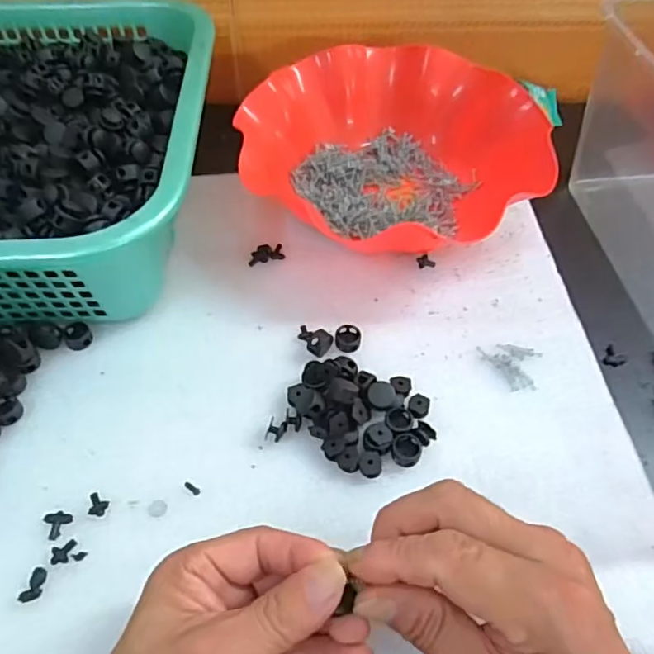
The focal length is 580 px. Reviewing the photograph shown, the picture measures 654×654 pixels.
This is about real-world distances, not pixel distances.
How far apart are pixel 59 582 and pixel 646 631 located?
29.6 cm

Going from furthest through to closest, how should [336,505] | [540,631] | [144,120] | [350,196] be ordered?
[350,196] > [144,120] > [336,505] > [540,631]

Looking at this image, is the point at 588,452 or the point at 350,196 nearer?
the point at 588,452

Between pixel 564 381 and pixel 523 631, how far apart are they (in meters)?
0.204

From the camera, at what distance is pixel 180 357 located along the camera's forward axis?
0.381 metres

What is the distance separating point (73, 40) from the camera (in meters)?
0.488

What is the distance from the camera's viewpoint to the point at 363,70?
1.614 feet

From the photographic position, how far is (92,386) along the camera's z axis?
36.6 centimetres

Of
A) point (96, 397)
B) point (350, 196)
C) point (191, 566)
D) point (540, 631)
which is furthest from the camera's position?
point (350, 196)

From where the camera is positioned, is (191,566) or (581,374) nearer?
(191,566)

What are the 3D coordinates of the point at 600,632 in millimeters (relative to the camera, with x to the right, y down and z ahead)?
(95, 106, 200)

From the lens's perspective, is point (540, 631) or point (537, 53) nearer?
point (540, 631)

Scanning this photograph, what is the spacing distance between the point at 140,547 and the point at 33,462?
0.085m

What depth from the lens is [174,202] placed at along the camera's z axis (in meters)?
0.326

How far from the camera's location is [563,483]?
0.331 meters

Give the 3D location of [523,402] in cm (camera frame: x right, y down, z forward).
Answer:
(12.3, 4.7, 36.0)

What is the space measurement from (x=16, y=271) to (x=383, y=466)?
23.5 cm

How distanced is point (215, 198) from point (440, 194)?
183 mm

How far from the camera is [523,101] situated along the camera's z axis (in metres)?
0.457

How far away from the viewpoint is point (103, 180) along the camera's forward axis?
0.359m

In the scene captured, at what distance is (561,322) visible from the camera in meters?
0.401

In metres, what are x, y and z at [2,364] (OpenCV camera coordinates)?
(-0.199, 0.023, 0.356)

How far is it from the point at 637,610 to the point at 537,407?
11.8cm
